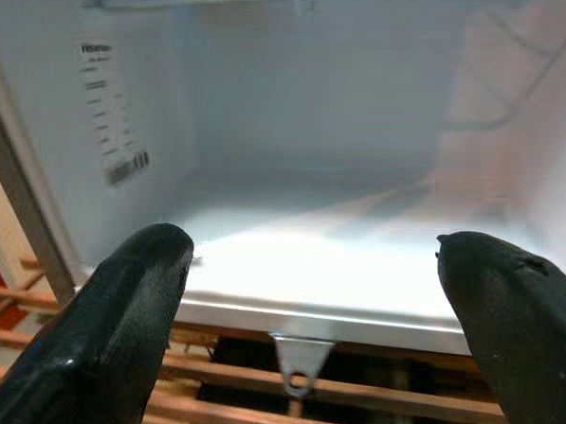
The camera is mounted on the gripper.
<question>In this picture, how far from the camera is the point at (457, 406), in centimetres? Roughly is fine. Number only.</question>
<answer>23</answer>
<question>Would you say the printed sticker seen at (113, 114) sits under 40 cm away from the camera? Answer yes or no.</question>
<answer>Yes</answer>
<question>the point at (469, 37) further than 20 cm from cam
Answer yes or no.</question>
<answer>Yes</answer>
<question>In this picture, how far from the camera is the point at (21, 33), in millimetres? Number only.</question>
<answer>232</answer>
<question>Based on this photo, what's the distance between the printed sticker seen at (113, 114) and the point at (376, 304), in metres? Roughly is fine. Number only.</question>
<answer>0.26</answer>
